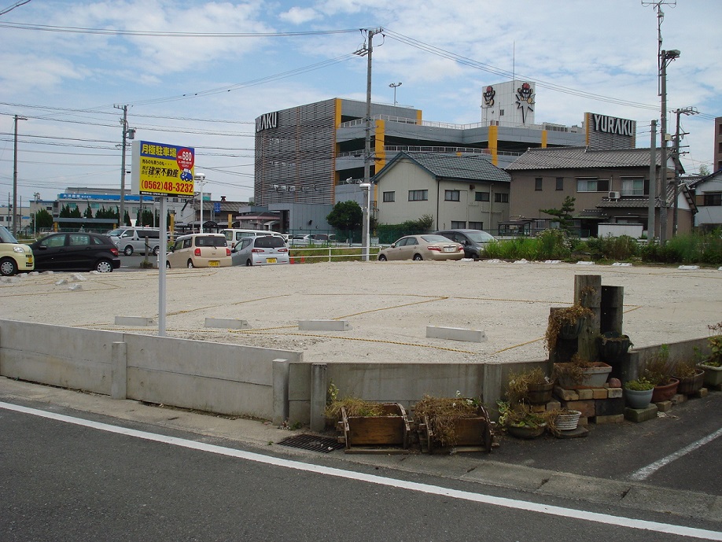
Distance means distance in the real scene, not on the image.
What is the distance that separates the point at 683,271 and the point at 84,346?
1900 cm

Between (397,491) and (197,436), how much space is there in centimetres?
250

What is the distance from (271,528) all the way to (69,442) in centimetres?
303

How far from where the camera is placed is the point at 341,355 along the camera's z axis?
8.66 meters

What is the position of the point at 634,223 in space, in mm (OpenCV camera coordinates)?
(20412, -3583, 47312)

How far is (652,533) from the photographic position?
4465 millimetres

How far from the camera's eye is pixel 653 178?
35.4 metres

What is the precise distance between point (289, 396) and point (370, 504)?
2251 mm

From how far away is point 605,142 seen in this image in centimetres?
7806

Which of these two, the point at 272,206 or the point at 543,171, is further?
the point at 272,206

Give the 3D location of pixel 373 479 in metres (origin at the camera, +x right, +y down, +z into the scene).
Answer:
(0.11, 1.80, 5.46)

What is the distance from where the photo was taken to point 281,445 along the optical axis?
637 centimetres

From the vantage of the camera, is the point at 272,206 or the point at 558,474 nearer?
the point at 558,474

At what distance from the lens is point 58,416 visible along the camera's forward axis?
7.38 meters

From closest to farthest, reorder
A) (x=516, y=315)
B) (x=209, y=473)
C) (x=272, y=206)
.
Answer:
1. (x=209, y=473)
2. (x=516, y=315)
3. (x=272, y=206)

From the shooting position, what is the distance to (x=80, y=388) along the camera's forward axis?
340 inches

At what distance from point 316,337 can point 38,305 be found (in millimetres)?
8734

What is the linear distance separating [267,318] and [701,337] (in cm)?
770

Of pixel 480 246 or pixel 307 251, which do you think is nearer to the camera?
pixel 480 246

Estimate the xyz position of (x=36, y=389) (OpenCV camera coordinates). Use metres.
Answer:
(-4.52, 1.65, 8.83)

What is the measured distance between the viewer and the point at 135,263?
3388 centimetres

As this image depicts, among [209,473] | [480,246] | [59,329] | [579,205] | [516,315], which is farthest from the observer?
[579,205]

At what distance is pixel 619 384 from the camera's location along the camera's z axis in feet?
23.5
